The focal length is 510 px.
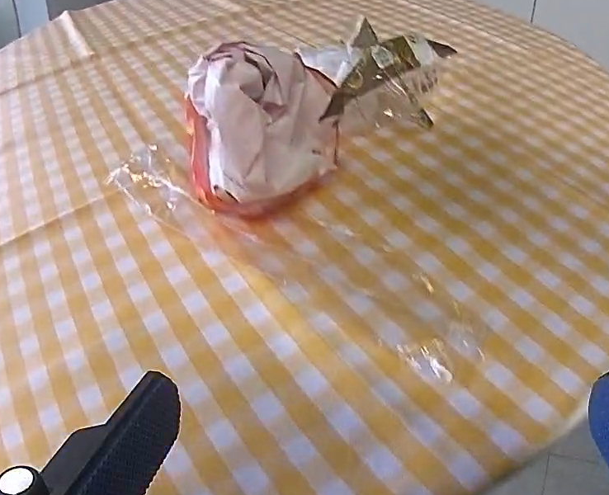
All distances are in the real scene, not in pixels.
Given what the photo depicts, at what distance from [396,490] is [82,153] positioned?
30.9 centimetres

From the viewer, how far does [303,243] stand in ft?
0.871

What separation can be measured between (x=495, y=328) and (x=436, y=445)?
66 mm

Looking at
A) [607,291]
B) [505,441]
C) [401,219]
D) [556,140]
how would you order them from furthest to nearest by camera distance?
[556,140], [401,219], [607,291], [505,441]

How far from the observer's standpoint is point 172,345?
22.2 centimetres

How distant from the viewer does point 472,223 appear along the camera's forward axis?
26.9 centimetres

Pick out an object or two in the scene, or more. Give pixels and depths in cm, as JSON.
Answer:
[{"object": "checked table", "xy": [294, 354], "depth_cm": 21.6}]

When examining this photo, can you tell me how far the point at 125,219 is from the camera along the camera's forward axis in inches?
11.45

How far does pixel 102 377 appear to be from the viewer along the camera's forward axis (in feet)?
0.686

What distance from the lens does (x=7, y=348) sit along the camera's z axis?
219mm

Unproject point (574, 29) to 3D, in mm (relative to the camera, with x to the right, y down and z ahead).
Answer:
(649, -547, 1046)

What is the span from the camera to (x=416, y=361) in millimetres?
207

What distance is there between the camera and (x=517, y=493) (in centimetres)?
78.0

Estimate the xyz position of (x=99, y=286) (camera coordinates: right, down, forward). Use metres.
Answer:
(-0.108, 0.020, 0.252)

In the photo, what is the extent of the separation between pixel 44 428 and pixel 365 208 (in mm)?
200

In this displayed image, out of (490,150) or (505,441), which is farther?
(490,150)

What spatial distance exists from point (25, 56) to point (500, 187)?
1.774 ft

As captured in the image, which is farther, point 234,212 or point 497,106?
point 497,106
